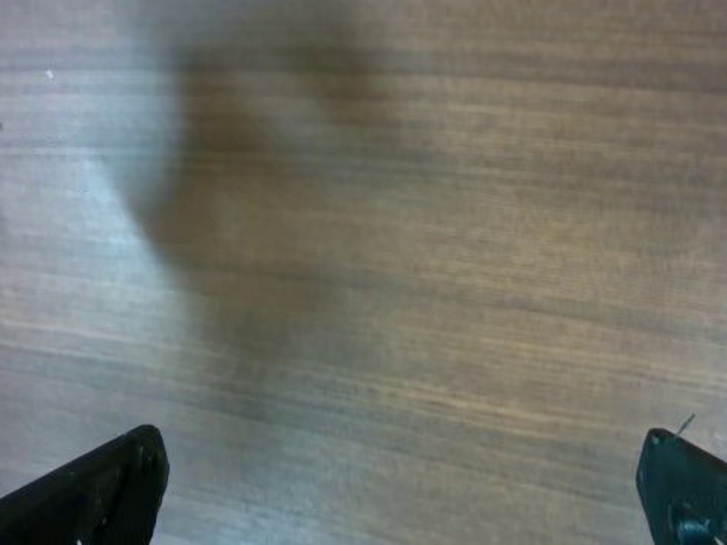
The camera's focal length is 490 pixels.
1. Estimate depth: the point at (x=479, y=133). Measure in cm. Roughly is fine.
22 centimetres
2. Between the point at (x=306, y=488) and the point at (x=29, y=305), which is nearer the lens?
the point at (x=306, y=488)
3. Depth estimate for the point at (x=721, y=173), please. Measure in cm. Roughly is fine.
19 centimetres
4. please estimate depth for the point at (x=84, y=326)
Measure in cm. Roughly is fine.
27 centimetres
